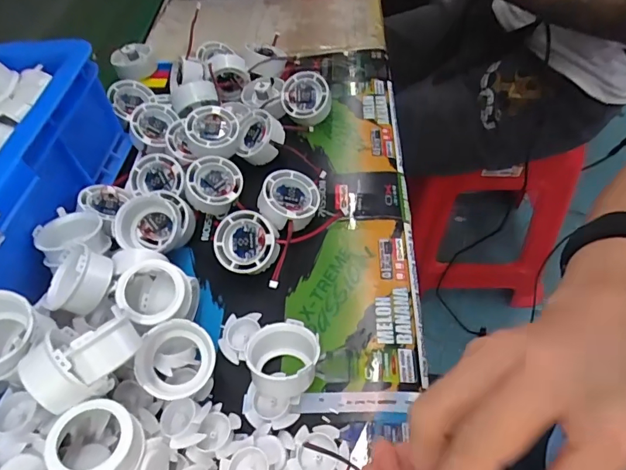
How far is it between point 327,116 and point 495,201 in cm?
86.9

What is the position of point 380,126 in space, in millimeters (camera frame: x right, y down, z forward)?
(75, -120, 497)

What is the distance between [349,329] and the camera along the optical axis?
0.363 m

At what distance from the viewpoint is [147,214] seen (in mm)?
419

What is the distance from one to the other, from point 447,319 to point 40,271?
0.956 m

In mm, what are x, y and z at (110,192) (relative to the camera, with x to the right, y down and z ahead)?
(-201, -42, 442)

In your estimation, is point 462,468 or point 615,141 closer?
point 462,468

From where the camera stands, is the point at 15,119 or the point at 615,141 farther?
the point at 615,141

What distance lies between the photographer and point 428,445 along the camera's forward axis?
0.637 ft

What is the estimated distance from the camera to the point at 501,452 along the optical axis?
0.170 m

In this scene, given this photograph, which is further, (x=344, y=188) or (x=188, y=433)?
(x=344, y=188)

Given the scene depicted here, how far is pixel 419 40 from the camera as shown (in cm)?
85.2

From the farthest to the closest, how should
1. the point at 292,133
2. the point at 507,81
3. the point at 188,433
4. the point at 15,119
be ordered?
the point at 507,81 > the point at 292,133 > the point at 15,119 > the point at 188,433

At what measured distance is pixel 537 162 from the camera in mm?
771

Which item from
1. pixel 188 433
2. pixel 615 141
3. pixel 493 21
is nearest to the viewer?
pixel 188 433

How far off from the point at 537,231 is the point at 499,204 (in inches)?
12.02

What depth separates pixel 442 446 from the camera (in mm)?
192

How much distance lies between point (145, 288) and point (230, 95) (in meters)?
0.299

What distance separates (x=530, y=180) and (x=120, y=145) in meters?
0.688

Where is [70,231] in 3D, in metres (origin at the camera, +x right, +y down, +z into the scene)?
(-0.214, -0.003, 0.394)

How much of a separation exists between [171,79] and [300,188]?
0.264 m

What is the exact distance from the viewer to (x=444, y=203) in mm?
870

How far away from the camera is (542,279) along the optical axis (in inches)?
42.25
